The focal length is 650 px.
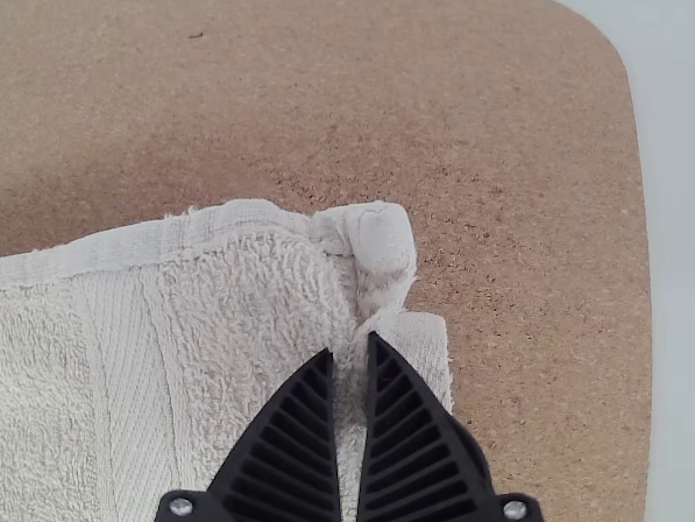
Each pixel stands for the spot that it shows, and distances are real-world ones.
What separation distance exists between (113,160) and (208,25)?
0.227ft

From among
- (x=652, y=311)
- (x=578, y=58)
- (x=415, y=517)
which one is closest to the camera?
(x=415, y=517)

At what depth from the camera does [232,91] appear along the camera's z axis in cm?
22.6

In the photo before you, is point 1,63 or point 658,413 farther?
point 1,63

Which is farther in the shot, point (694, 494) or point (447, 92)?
point (447, 92)

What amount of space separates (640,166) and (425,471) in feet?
0.54

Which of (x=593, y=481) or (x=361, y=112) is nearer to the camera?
(x=593, y=481)

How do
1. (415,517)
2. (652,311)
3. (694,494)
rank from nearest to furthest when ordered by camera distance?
(415,517), (694,494), (652,311)

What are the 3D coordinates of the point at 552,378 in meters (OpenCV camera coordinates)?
(0.065, 0.037, 0.192)

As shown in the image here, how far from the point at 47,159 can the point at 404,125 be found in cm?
13.5

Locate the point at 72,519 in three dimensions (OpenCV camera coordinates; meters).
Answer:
(-0.088, 0.081, 0.170)

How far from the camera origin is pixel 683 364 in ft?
0.65

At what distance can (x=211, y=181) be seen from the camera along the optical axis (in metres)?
0.21

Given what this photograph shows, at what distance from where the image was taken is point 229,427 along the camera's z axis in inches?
6.98

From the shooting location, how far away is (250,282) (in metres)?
0.19

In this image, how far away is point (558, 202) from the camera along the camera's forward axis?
0.21 m

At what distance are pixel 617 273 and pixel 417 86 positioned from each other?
0.10 m

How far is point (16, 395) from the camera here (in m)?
0.18

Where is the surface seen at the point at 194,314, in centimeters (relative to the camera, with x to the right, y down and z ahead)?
(-4.5, 1.6, 18.6)

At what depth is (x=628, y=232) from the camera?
0.21 m

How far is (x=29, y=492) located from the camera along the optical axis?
0.17 meters

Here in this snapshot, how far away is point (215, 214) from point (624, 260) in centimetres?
13.8

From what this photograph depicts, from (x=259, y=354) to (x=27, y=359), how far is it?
80 mm
